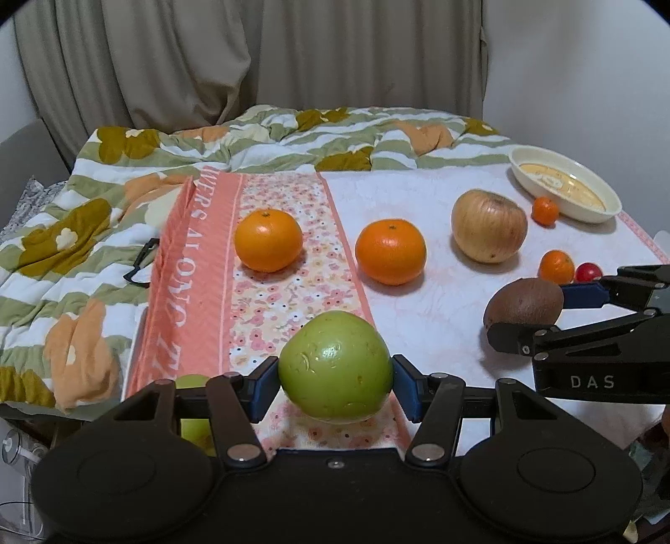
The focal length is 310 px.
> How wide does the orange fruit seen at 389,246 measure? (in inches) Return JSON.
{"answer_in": 2.2}
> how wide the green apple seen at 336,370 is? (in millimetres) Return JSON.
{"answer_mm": 49}
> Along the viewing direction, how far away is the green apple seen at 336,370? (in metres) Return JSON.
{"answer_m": 0.122}
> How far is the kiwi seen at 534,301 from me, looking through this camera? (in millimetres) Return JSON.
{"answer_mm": 170}
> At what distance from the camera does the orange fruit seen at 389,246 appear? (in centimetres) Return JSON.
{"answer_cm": 23.2}
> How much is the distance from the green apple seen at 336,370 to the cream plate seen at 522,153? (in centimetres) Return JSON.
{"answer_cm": 48.7}
